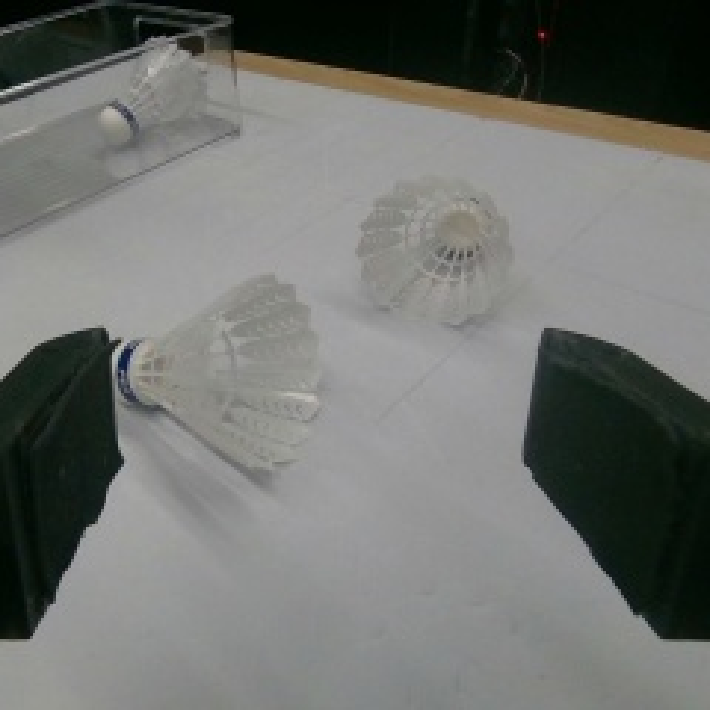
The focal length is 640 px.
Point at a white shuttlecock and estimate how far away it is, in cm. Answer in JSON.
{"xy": [436, 247], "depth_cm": 26.4}
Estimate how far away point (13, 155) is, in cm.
35.4
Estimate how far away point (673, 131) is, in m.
0.410
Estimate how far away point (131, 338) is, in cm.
28.8
